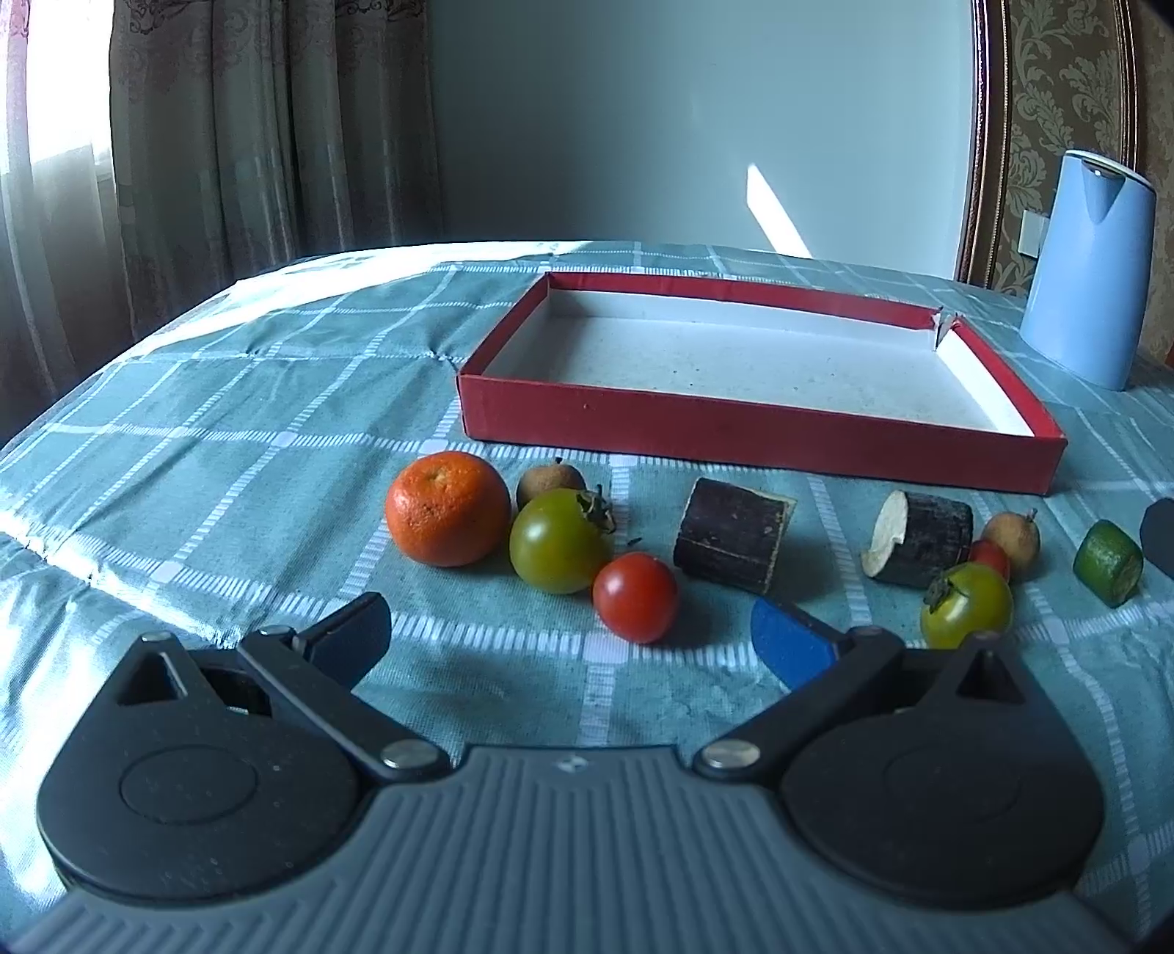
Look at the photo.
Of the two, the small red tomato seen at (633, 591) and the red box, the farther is the red box.
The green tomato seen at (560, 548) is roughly 0.031 metres across.
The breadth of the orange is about 0.044 metres.
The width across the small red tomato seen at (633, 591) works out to 0.026 metres.
